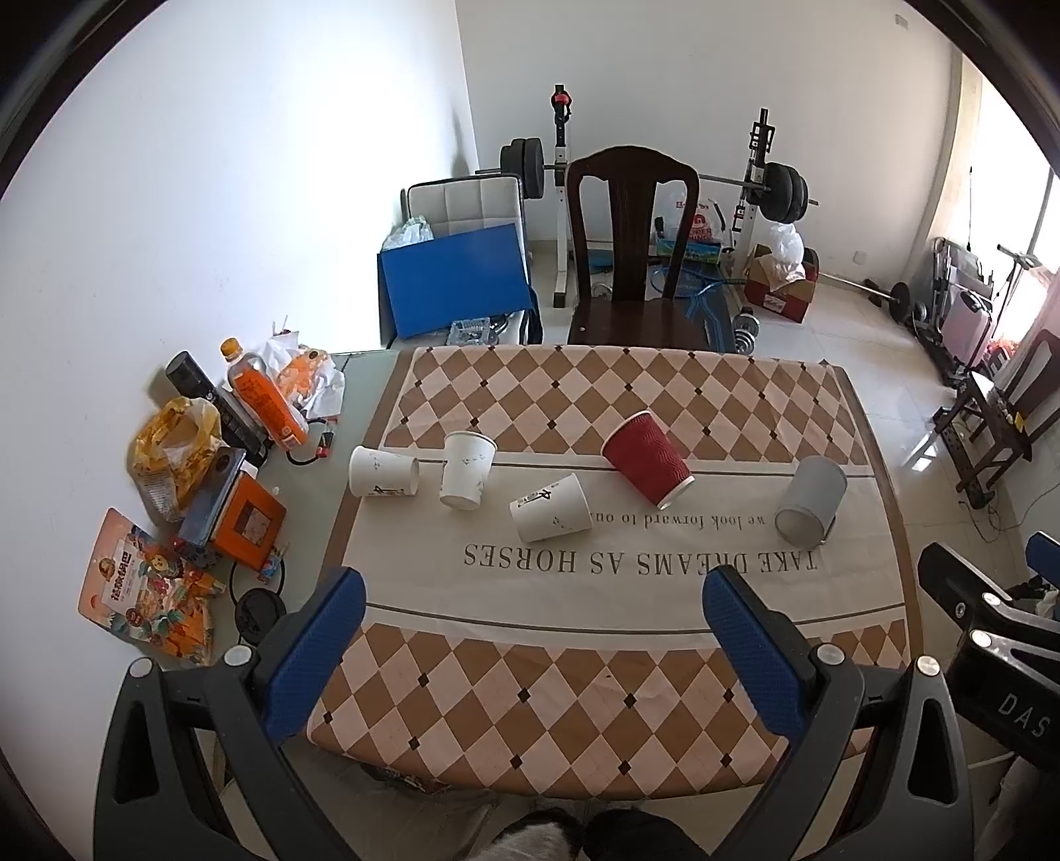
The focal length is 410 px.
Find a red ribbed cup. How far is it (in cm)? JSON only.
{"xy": [646, 457], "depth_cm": 50.1}
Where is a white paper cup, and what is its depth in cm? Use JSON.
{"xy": [383, 472], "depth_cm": 53.3}
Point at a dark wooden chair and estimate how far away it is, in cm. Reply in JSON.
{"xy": [632, 252], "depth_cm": 120.0}
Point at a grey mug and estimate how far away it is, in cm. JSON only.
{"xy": [811, 497], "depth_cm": 43.4}
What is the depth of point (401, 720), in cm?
39.0
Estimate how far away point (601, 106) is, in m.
1.514
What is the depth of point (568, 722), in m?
0.384
